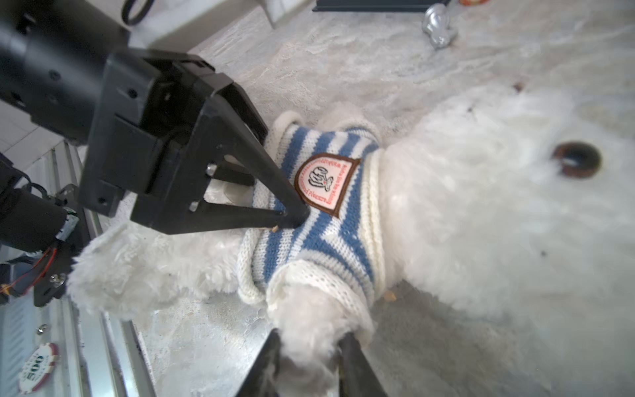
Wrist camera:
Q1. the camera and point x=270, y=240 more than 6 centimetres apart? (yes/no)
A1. yes

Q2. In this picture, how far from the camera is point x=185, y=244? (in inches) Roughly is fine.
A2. Close to 6 inches.

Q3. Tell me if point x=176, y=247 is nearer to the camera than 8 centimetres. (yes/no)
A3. no

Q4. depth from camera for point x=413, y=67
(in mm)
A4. Roughly 282 millimetres from the viewpoint.

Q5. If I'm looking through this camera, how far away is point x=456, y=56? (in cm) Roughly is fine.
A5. It's roughly 27 centimetres from the lens.

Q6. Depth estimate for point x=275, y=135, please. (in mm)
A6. It's about 158 millimetres away.

